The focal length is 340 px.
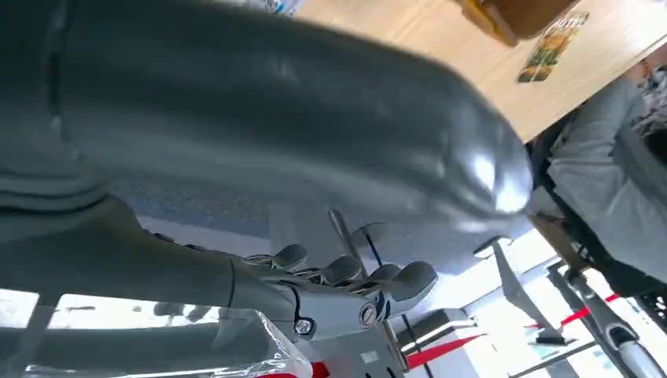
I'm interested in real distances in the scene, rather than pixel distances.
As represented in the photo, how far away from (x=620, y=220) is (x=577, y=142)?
0.165m

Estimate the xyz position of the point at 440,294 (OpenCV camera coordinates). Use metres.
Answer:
(1.338, 1.295, 4.284)

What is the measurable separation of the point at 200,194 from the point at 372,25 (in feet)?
4.387

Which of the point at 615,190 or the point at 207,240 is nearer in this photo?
the point at 615,190

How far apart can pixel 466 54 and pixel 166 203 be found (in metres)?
1.402

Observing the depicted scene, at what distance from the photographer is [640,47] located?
489mm

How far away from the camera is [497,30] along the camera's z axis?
19.0 centimetres

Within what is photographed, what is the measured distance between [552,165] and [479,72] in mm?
445

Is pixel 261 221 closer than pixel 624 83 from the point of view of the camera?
No

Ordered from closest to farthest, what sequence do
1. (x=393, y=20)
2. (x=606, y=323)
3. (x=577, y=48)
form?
(x=393, y=20)
(x=577, y=48)
(x=606, y=323)

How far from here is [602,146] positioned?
0.652 m

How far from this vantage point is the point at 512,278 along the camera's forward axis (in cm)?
320.3

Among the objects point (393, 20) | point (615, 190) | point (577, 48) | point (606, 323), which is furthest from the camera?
point (606, 323)

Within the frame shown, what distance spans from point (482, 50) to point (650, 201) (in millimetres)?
488

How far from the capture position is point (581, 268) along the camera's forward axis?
5.716ft

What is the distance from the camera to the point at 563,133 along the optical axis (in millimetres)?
706

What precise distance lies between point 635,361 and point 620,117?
1.302 metres

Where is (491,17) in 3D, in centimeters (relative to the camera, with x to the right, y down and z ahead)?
(8.7, -9.5, 18.5)

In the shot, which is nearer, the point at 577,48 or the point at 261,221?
the point at 577,48

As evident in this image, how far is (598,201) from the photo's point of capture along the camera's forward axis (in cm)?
64.2

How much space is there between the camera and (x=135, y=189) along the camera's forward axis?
1.339m

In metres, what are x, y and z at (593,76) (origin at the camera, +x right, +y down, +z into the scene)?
(0.384, -0.170, 0.499)

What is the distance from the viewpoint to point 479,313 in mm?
5276
